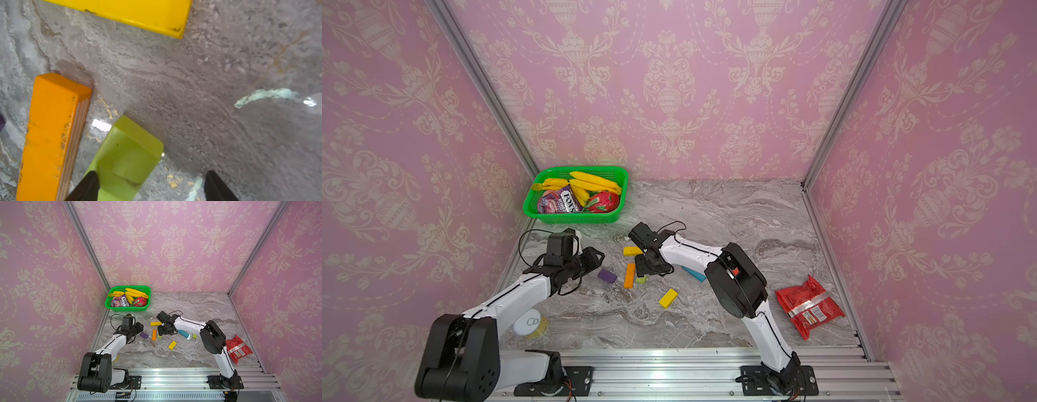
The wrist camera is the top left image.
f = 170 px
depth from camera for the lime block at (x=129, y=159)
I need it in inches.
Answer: I'd estimate 3.7 in.
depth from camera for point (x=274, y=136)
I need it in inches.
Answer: I'd estimate 3.8 in.
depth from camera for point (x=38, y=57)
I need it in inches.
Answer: I'd estimate 4.1 in.
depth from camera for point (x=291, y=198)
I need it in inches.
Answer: I'd estimate 4.1 in.
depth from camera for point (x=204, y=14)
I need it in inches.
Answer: I'd estimate 3.3 in.
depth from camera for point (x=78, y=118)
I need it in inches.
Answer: I'd estimate 3.9 in.
